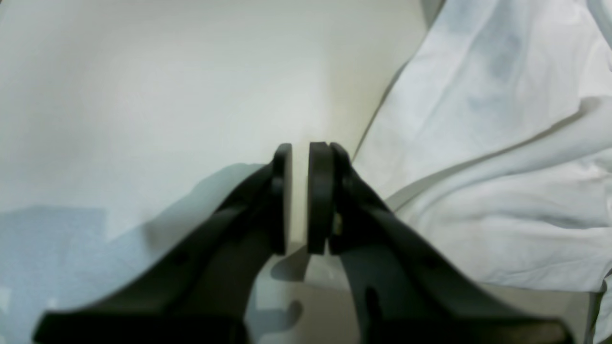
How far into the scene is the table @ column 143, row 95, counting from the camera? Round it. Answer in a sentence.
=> I'd say 13 cm.
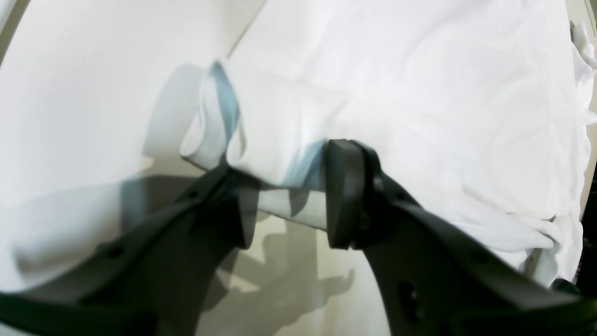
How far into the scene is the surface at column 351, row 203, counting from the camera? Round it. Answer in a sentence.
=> I'd say 9 cm.
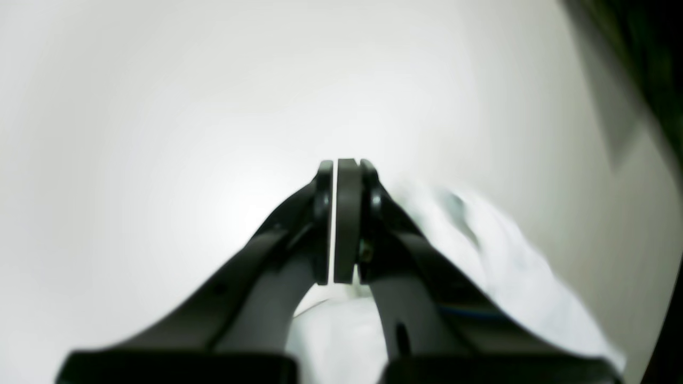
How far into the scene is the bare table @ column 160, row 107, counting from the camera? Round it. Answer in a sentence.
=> I'd say 24 cm.
